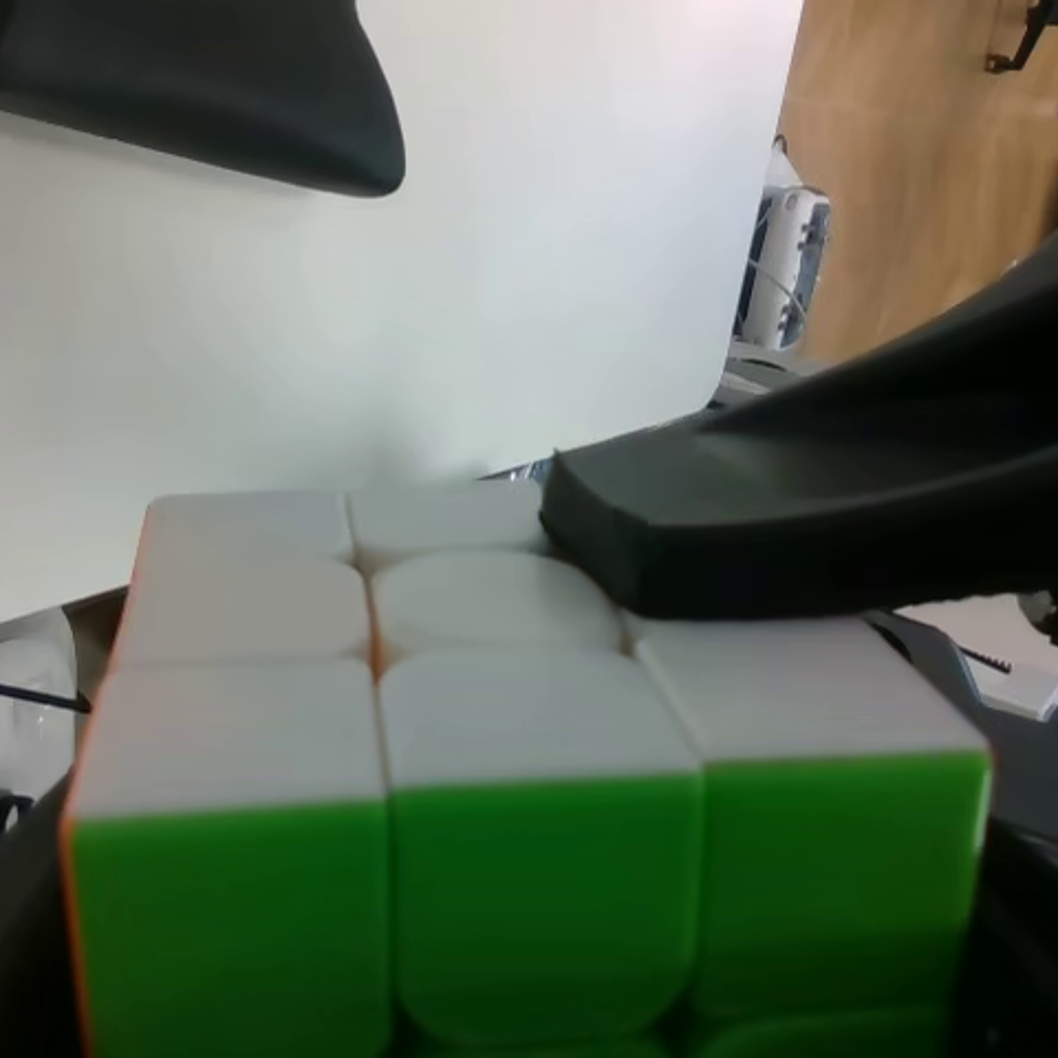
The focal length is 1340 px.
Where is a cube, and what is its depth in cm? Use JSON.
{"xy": [541, 765], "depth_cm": 7.5}
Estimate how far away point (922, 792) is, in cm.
7.7
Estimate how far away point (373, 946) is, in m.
0.074
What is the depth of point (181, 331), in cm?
43.4
